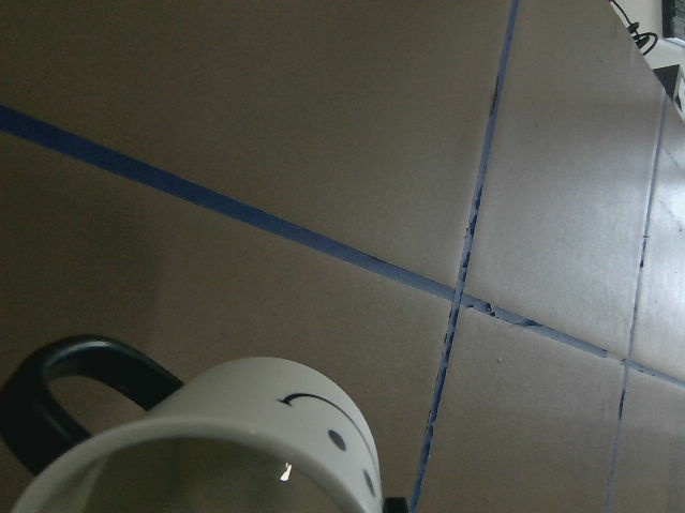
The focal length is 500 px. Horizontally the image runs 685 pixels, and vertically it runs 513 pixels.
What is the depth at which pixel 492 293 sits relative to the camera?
0.44 meters

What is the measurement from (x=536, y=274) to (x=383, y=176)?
0.23 meters

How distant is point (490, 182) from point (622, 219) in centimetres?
29.2

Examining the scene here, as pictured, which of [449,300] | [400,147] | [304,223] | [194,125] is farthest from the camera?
[449,300]

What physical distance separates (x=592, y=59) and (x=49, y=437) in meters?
0.61

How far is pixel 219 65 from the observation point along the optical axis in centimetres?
26.1

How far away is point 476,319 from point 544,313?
0.12 metres

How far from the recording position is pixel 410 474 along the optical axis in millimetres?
376

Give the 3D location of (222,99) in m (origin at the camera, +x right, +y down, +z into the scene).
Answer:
(-0.063, -0.083, 0.263)

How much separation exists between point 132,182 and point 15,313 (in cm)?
7.5

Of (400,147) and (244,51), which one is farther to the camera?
(400,147)

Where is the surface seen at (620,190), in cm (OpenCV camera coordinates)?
(34.1, -8.2, 61.2)

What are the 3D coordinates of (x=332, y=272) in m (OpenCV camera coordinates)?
(-0.006, 0.010, 0.318)

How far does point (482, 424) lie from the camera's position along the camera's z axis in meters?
0.44

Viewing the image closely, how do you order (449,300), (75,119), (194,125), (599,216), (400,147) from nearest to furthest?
(75,119), (194,125), (400,147), (449,300), (599,216)

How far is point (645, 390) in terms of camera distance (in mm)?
700

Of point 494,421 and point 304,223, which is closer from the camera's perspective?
point 304,223

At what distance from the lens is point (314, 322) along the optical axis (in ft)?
1.02

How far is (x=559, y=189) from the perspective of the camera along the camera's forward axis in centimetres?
50.9

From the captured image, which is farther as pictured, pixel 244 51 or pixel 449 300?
pixel 449 300

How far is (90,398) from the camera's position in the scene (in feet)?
0.75

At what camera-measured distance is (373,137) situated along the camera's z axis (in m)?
0.34

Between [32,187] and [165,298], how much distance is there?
0.08 m
